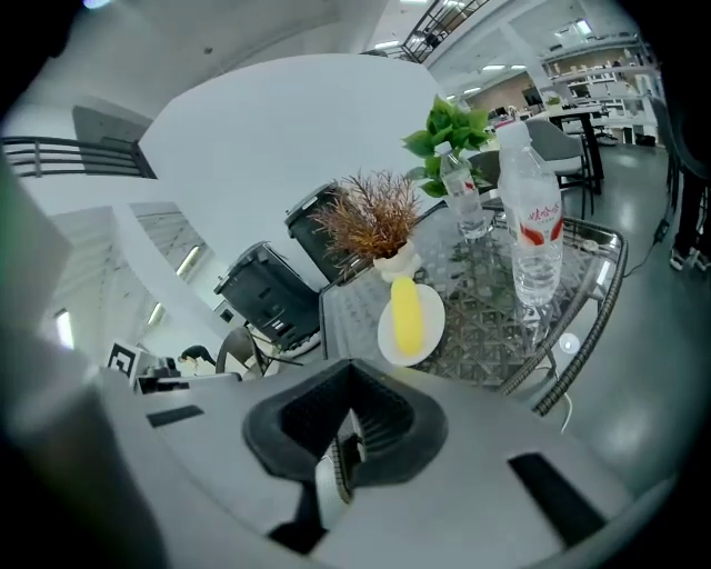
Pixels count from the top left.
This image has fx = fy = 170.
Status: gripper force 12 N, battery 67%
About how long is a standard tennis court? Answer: About 24 metres
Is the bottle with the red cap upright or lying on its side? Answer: Upright
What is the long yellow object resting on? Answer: The long yellow object is resting on a white plate.
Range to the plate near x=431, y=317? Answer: 0.27 m.
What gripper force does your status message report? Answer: The reported gripper force is 12 N.
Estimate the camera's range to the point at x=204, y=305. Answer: 1.28 m.
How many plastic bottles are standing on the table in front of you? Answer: Two
